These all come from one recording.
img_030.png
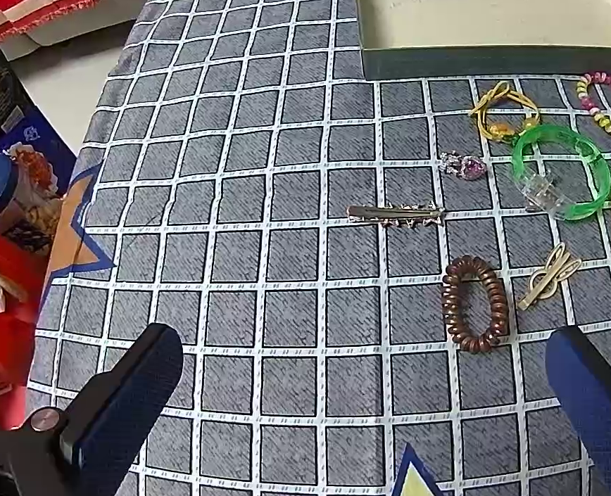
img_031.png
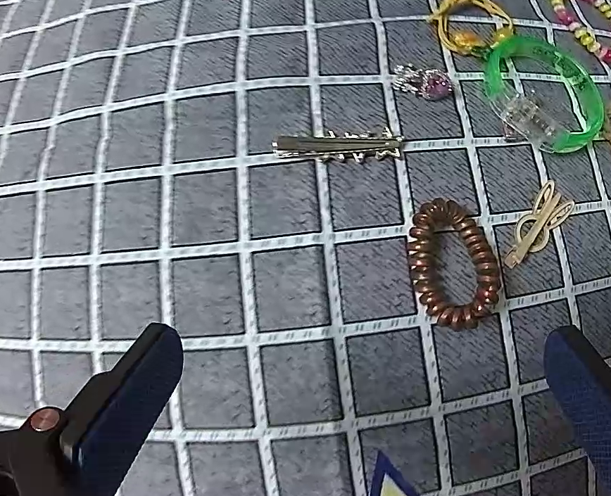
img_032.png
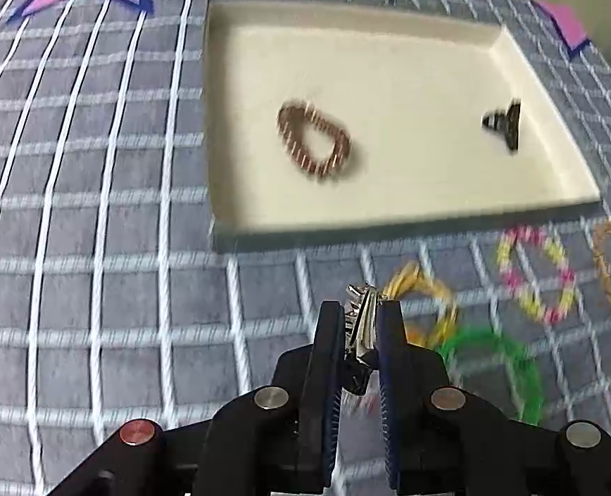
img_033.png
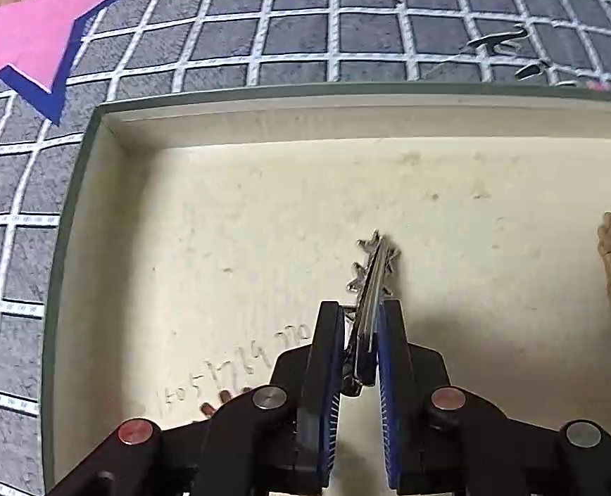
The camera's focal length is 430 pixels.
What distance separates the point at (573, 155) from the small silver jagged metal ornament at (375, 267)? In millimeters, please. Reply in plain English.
~113 mm
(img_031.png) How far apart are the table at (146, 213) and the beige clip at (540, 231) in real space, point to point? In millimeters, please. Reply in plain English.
~197 mm
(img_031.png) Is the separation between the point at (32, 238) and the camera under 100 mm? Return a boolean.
False
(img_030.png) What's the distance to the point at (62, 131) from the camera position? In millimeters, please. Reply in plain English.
The depth is 1089 mm.
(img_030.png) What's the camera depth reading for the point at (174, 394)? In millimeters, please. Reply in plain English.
Approximately 263 mm.
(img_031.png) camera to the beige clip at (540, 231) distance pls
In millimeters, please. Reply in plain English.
Somewhere near 196 mm.
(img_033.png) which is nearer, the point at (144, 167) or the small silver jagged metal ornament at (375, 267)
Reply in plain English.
It's the small silver jagged metal ornament at (375, 267).
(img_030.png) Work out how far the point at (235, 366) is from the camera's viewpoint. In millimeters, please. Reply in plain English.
I'd estimate 263 mm.
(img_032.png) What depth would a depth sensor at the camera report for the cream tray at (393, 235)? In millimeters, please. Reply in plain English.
It's about 254 mm away.
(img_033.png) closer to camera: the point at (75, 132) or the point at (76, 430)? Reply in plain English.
The point at (76, 430), it seems.
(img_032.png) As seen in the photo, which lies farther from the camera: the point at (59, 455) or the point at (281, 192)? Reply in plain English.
I'd go with the point at (281, 192).
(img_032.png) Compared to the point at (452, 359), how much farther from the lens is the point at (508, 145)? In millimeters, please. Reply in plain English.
Around 76 mm deeper.
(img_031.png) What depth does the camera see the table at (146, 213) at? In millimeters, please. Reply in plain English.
Roughly 205 mm.
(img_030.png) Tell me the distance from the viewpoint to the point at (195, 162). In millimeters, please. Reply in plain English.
It's roughly 326 mm from the lens.
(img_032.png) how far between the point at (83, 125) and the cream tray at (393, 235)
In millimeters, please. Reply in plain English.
Roughly 220 mm.
